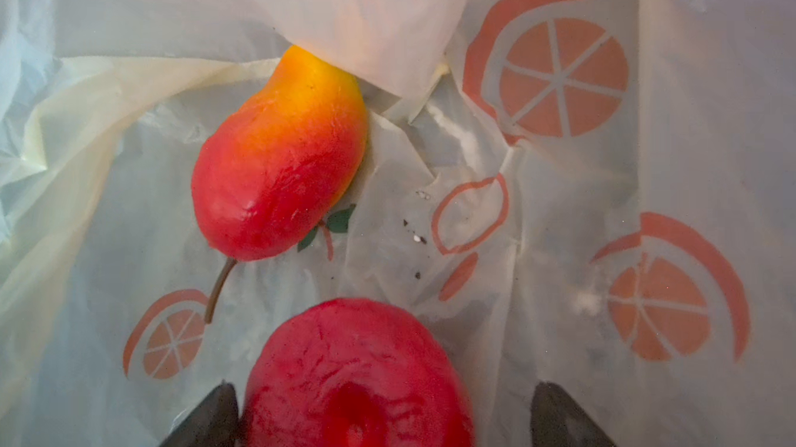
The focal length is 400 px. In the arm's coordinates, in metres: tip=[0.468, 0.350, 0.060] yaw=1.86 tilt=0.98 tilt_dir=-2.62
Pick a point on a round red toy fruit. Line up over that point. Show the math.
Round red toy fruit: pixel (358, 426)
Going straight down, the gripper lands at: (384, 400)
Gap right in the picture ≈ -0.003 m
Gap up in the picture ≈ -0.004 m
Picture right, in the arm's axes = (cos(yaw), sin(yaw)) = (cos(1.86), sin(1.86)) = (-0.285, 0.958)
Picture up, in the arm's axes = (-sin(yaw), cos(yaw)) = (-0.958, -0.285)
Move = gap right × picture right + gap up × picture up = -0.003 × (-0.285, 0.958) + (-0.004) × (-0.958, -0.285) = (0.005, -0.002) m
New position = tip + move = (0.468, 0.350) + (0.005, -0.002) = (0.473, 0.348) m
Distance to move = √(0.005² + (-0.002)²) = 0.005 m
Lined up before moving (within 0.02 m)? 0.005 < 0.02, so yes
